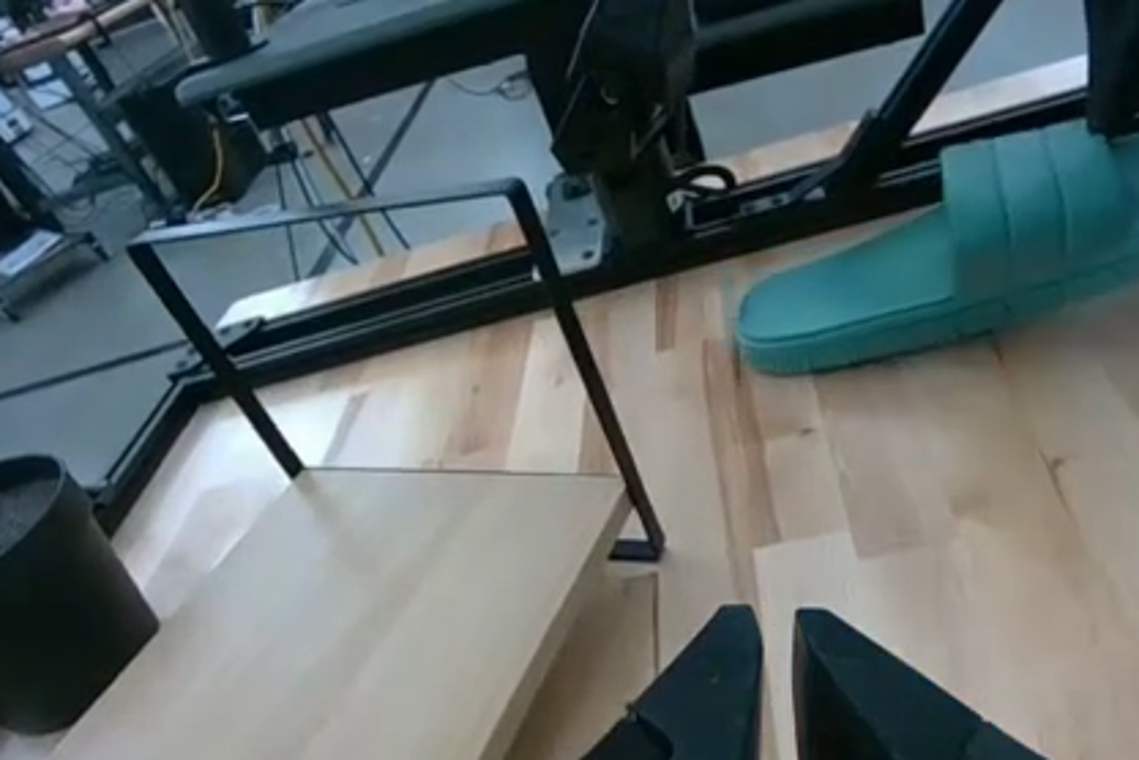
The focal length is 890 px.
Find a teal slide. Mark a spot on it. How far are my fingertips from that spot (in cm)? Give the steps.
Where the fingertips would meet: at (775, 644), depth ≈ 11.0 cm
Teal slide: at (1072, 211), depth ≈ 38.5 cm
Ahead = object depth - fingertip depth = 38.5 - 11.0 = 27.5 cm
Right of the fingertips ≈ 15.5 cm
Down from the fingertips ≈ -14.0 cm
Distance = sqrt(ahead^2 + right^2 + down^2) = sqrt(27.5^2 + 15.5^2 + (-14.0)^2) = 34.5 cm
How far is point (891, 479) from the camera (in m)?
0.404
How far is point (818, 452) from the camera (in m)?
0.430
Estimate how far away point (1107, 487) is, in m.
0.366
